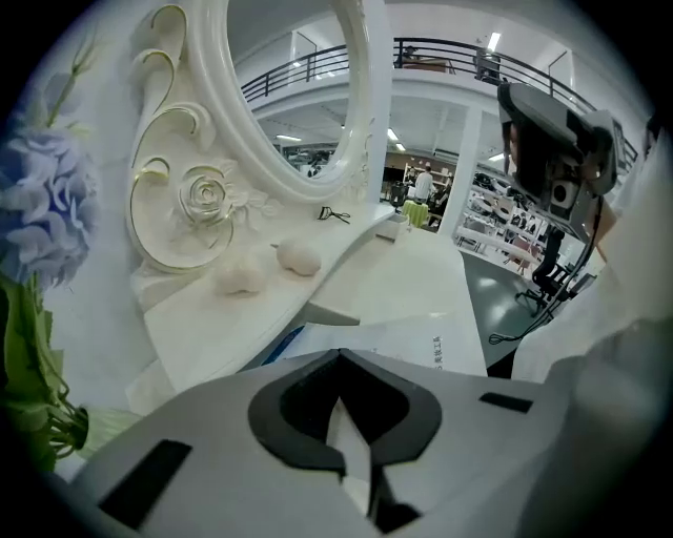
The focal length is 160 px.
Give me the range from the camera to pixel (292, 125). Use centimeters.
About 276.1 centimeters

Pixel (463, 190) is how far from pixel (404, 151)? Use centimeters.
About 358.2 centimeters

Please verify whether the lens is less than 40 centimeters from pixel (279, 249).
Yes

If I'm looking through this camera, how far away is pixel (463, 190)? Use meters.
About 1.962 meters

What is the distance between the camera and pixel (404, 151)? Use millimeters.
About 4321 millimeters

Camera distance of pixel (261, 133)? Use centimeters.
About 16.2 centimeters

